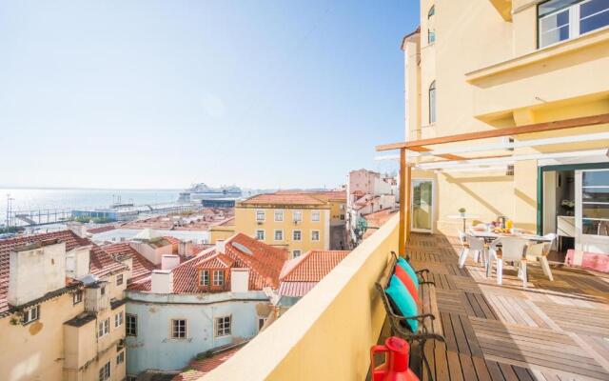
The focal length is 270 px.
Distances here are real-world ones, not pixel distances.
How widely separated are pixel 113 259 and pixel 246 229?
13.1 m

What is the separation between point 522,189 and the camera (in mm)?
7117

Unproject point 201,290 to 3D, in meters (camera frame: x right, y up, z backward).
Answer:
(-5.12, -4.93, -13.16)

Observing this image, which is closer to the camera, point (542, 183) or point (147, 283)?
point (542, 183)

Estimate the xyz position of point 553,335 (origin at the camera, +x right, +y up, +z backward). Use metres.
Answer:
(2.82, -1.64, -3.01)

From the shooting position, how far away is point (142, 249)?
17.8 meters

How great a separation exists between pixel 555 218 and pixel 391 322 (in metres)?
7.56

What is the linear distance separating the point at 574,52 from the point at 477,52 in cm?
334

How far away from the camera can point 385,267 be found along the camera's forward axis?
354cm

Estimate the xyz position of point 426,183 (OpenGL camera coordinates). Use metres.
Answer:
(4.75, 0.28, -10.31)

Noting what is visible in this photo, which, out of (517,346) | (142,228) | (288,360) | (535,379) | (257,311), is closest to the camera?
(288,360)

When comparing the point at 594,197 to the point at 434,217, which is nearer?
the point at 594,197

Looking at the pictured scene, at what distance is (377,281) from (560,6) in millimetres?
8160

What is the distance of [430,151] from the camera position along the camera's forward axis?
4863 mm

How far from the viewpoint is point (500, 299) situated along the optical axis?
161 inches

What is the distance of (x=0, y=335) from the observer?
8.52 meters

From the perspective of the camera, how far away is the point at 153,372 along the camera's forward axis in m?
12.7

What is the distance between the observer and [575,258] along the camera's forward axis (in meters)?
5.78

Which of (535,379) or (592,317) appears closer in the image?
(535,379)

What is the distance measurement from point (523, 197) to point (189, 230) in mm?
32675

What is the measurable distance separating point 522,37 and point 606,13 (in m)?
1.43

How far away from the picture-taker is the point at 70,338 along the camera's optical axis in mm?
10305

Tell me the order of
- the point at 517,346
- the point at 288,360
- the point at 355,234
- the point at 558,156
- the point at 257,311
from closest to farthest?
the point at 288,360 < the point at 517,346 < the point at 558,156 < the point at 257,311 < the point at 355,234
